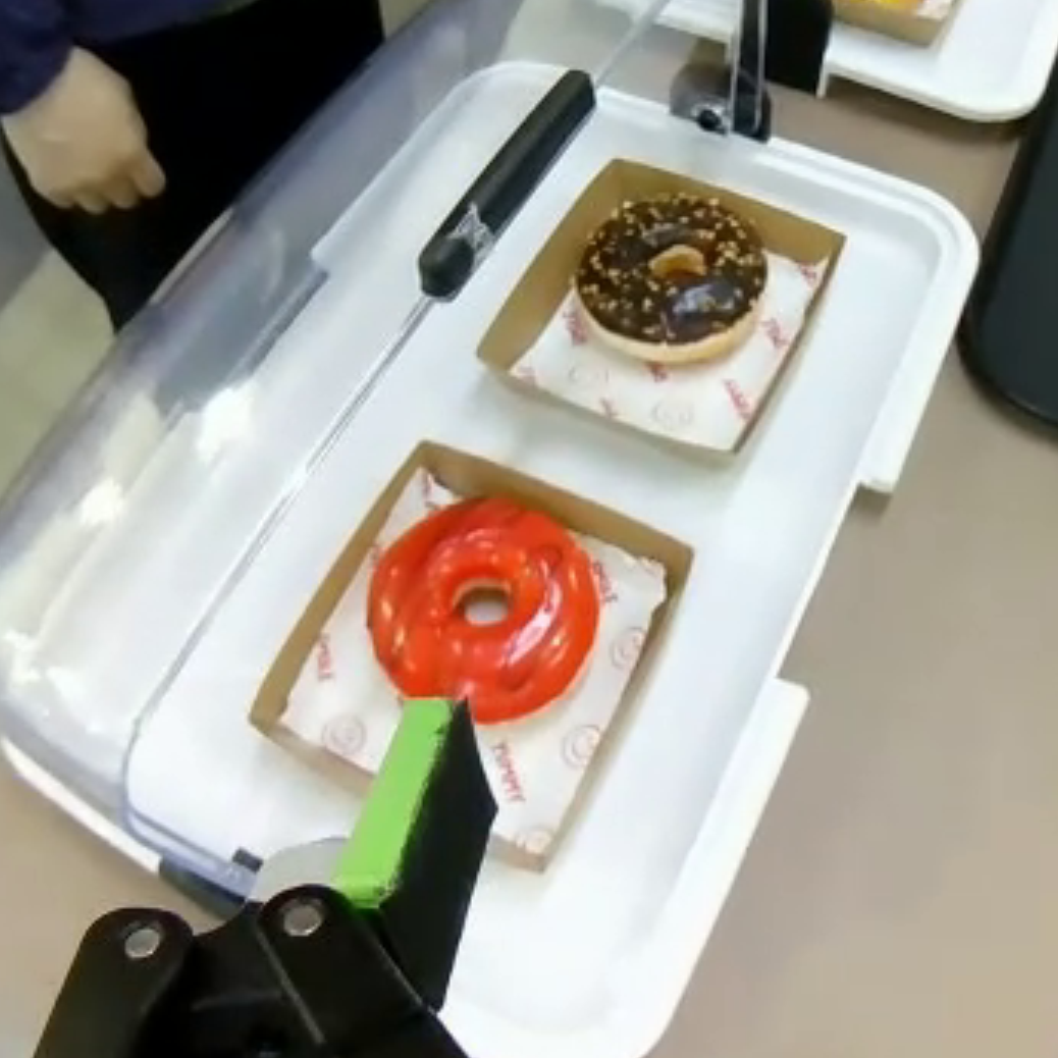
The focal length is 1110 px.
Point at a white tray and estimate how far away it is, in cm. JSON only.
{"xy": [986, 68], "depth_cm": 66.7}
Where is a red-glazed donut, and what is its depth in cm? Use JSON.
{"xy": [509, 665], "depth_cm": 42.0}
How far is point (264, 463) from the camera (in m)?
0.307
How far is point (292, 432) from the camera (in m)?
0.311
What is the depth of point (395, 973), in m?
0.085
